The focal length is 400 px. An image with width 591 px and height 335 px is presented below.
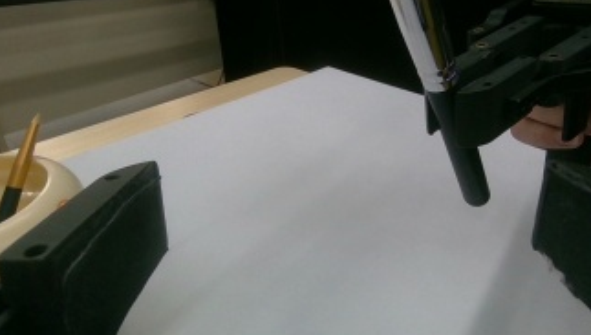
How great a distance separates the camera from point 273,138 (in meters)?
0.449

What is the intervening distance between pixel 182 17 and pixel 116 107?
47.0 cm

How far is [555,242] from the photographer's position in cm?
8.2

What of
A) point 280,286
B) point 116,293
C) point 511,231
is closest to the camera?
point 116,293

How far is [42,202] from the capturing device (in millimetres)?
187

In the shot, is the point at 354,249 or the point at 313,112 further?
the point at 313,112

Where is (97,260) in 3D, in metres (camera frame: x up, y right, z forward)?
(-0.016, -0.033, 0.068)

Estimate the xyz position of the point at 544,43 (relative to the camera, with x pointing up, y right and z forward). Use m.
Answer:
(0.061, 0.122, 0.188)

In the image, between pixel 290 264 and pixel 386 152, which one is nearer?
pixel 290 264

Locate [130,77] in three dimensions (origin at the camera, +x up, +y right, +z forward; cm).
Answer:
(36.4, -66.5, 160.7)

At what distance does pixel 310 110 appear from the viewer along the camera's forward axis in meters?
0.515

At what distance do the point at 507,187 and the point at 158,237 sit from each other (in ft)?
1.201

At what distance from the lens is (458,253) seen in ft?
0.981

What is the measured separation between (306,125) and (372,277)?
0.785ft

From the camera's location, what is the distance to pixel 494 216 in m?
0.336

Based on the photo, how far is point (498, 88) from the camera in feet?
0.450

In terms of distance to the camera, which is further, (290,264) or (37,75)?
(37,75)

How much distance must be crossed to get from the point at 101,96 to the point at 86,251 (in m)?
1.667

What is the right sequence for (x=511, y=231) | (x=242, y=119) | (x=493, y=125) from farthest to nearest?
(x=242, y=119) > (x=511, y=231) > (x=493, y=125)

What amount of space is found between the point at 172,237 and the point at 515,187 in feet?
1.022

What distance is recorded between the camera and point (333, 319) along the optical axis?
25.0 centimetres

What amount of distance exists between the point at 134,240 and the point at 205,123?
41.4 centimetres

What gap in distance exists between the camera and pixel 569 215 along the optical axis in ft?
0.253
